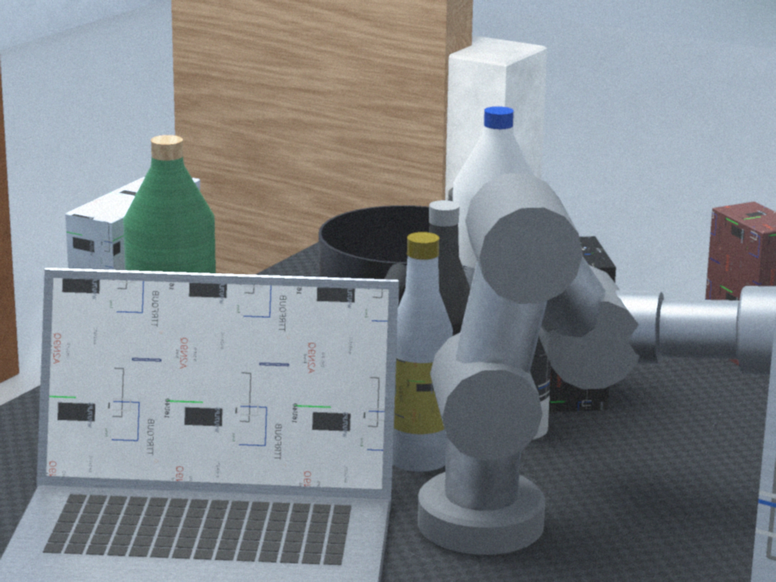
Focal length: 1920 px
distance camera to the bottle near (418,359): 182 centimeters
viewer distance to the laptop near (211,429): 179 centimeters
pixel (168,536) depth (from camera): 171 centimeters
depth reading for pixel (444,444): 187 centimeters
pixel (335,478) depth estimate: 179 centimeters
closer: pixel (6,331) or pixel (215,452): Pixel (215,452)
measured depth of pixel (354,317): 179 centimeters
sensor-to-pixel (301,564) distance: 167 centimeters
